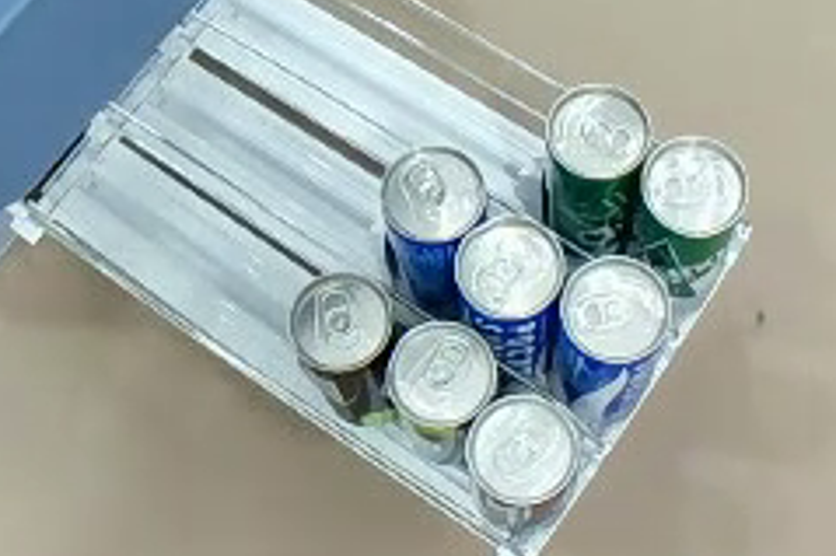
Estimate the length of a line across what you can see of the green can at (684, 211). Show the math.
Actual span ≈ 4.9 cm
Opposite edges: (641, 190), (731, 235)
Span in pixels = √((731 − 641)² + (235 − 190)²) = 101 px
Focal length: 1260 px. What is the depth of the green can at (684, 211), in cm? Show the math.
Depth = focal length × actual span / span in pixels = 1260 × 4.9 / 101 = 61.1 cm
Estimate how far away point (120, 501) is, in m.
0.716
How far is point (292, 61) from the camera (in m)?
0.797
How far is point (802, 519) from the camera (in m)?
0.653
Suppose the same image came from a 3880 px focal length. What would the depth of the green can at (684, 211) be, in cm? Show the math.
Depth = focal length × actual span / span in pixels = 3880 × 4.9 / 101 = 188.2 cm
